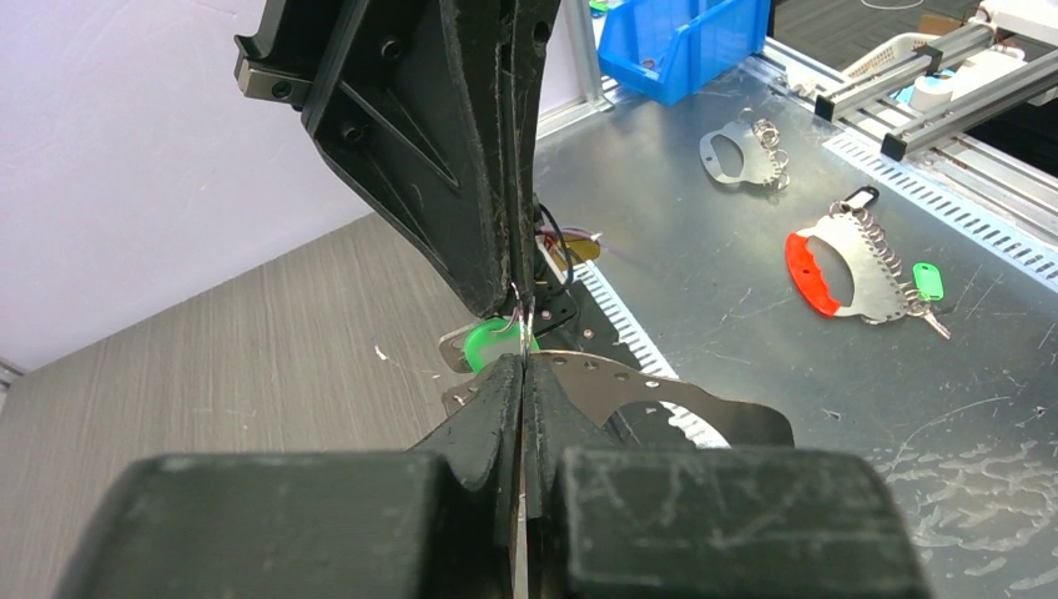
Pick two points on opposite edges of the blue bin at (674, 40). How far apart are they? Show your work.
Physical span: about 23.9 cm
Edge pixels: (599, 52), (752, 52)
Span in pixels = 752 - 599 = 153 px
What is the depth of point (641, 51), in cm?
88.9
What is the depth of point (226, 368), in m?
0.71
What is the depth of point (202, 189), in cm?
75.6
